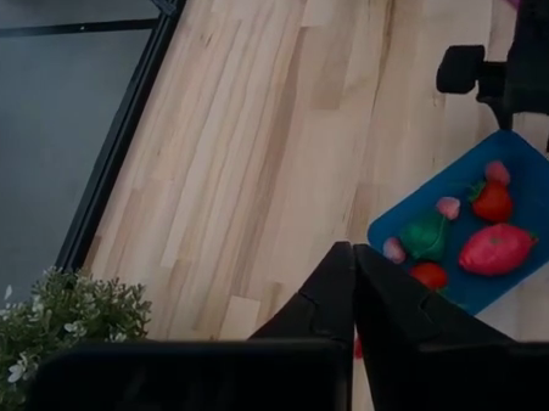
Which direction, right or left, would you tug the green vegetable at (424, 236) to get it farther from the middle of the image?
right

Does dragging the green vegetable at (424, 236) leftward take it away from the middle of the image?
no

